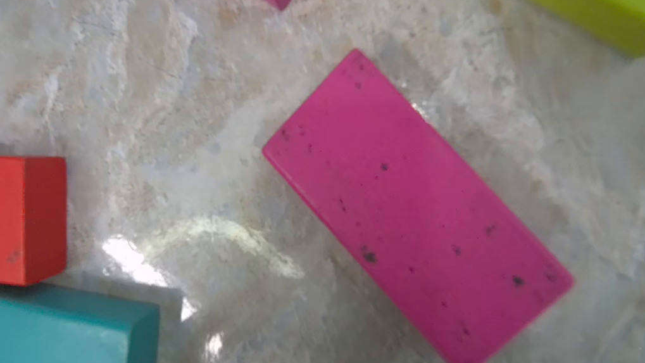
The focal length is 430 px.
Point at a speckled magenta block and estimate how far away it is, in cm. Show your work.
Position in the image: (468, 273)
Opposite edges: (306, 100), (520, 330)
Span in the image = sqrt((520 - 306)**2 + (330 - 100)**2) = 314 px
True span ~ 6.1 cm
Depth = focal length * true span / span in the image = 430 * 6.1 / 314 = 8.4 cm
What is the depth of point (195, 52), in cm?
10.9
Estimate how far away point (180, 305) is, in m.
0.113
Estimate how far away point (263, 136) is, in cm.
10.7
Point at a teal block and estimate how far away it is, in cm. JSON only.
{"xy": [25, 353], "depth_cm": 10.5}
